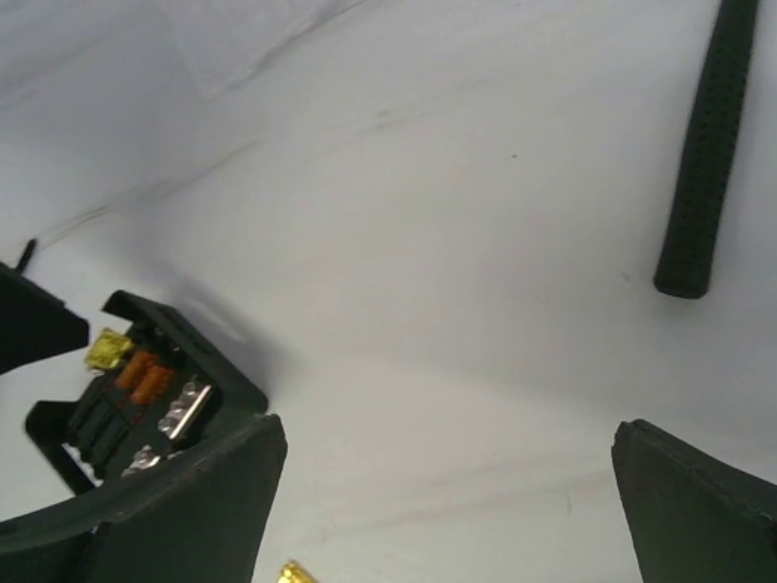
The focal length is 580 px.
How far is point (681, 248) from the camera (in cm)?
21.8
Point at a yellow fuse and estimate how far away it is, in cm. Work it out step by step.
Location: (110, 347)
Edges: (97, 369), (120, 334)
Apparent span = sqrt((120 - 97)^2 + (369 - 334)^2) = 42 px
Physical span ≈ 2.0 cm
Distance from the camera = focal length * physical span / apparent span = 580 * 2.0 / 42 = 27.6 cm
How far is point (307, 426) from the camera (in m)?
0.270
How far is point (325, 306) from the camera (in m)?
0.276
